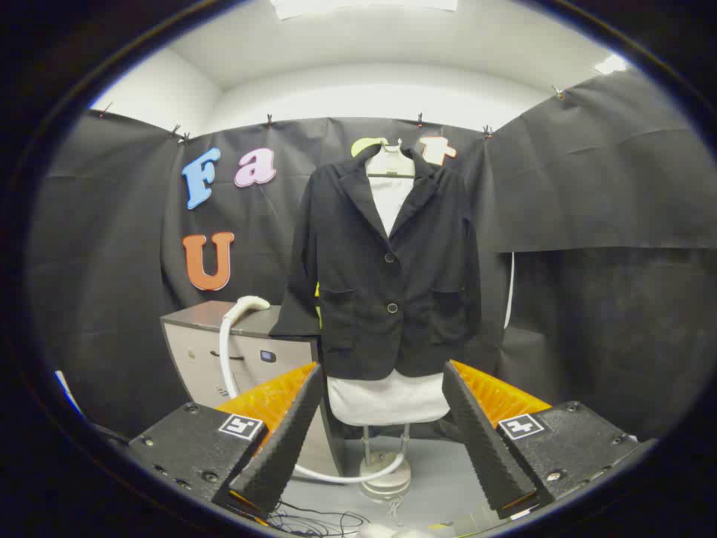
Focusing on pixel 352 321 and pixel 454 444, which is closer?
pixel 352 321

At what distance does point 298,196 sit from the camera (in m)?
1.005

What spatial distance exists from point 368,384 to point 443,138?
1.340 meters

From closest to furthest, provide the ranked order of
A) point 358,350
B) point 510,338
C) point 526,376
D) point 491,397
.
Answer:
point 491,397 < point 358,350 < point 526,376 < point 510,338

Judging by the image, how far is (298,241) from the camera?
24.30 inches

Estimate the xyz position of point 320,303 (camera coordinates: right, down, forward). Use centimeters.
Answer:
(-8.9, 9.1, 54.5)

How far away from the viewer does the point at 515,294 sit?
97.3 centimetres

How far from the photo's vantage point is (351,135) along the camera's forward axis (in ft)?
3.319

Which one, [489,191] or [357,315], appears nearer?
[357,315]

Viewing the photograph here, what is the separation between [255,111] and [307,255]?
1.214m

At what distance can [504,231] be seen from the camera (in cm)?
94.5

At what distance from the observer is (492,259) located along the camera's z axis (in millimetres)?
1011

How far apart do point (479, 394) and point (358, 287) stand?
44.9 centimetres

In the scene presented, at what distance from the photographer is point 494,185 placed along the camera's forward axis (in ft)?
3.338

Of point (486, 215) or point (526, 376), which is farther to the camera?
point (486, 215)

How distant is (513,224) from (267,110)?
1492 mm

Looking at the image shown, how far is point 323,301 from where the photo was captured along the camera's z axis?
0.538 metres

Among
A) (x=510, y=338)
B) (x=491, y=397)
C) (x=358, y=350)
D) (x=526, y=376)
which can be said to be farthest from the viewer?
(x=510, y=338)

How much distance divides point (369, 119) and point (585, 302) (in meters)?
1.362

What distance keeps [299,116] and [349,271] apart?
1.086 meters

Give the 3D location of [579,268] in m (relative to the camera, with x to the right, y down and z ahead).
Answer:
(0.777, -0.006, 0.579)

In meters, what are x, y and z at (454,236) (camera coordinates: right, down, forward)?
(0.239, -0.095, 0.566)

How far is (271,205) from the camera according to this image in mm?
1002
